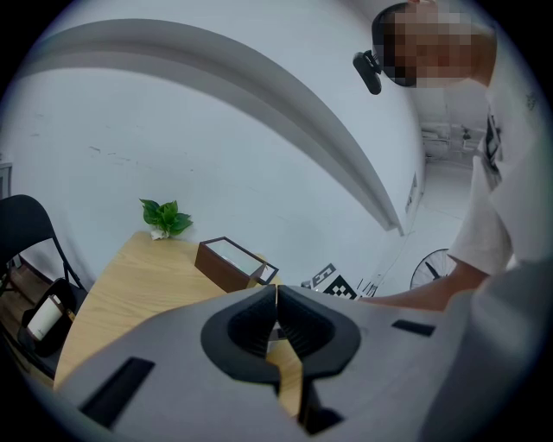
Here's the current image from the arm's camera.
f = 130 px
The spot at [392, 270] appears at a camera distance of 1766 millimeters.
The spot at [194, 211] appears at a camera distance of 491 millimeters.
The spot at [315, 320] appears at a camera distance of 62 millimeters.
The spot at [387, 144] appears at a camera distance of 697 millimeters.
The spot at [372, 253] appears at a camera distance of 1528 millimeters.
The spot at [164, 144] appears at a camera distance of 355 millimeters.
